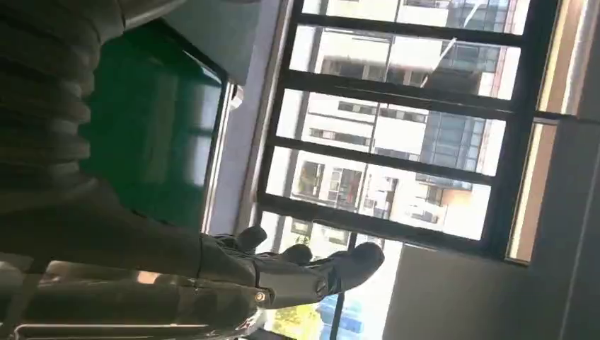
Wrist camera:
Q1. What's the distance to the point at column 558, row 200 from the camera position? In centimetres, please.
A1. 177.5 centimetres

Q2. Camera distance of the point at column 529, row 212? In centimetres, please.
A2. 190.3 centimetres

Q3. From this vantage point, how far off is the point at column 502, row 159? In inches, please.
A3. 78.9 inches

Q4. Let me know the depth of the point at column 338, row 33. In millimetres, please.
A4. 2581 millimetres

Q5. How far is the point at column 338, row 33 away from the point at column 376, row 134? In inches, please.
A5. 37.2 inches

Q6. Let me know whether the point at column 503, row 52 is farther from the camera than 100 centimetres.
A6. yep

